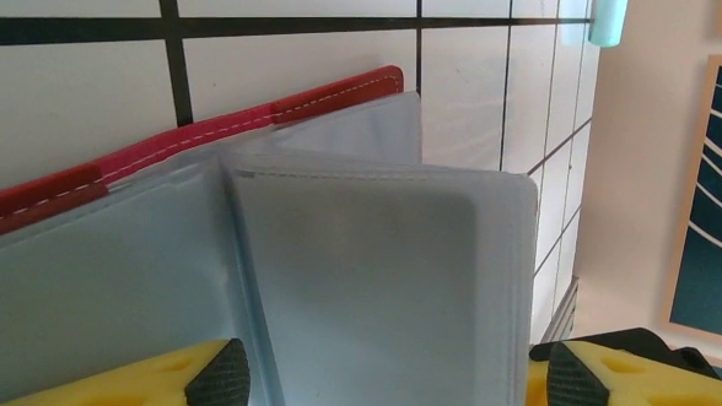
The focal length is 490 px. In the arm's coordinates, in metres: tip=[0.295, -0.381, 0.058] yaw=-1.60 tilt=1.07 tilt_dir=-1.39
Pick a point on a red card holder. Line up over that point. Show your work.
Red card holder: pixel (307, 107)
Going straight down, the gripper lands at: (363, 351)
Offset right in the picture ≈ 0.030 m, after correcting for the viewing angle (in raw pixels, the point is left of the landing spot)
Offset up in the picture ≈ 0.044 m
Picture right, in the arm's axes = (cos(yaw), sin(yaw)) = (cos(-1.60), sin(-1.60)) = (-0.029, -1.000)
Picture up, in the arm's axes = (-sin(yaw), cos(yaw)) = (1.000, -0.029)
Move = offset right × picture right + offset up × picture up = 0.030 × (-0.029, -1.000) + 0.044 × (1.000, -0.029) = (0.043, -0.031) m
Target = tip + move = (0.295, -0.381) + (0.043, -0.031) = (0.338, -0.412) m
Length of the move = √(0.043² + (-0.031)²) = 0.053 m
Lined up before moving (within 0.02 m)? 0.053 ≥ 0.02, so no
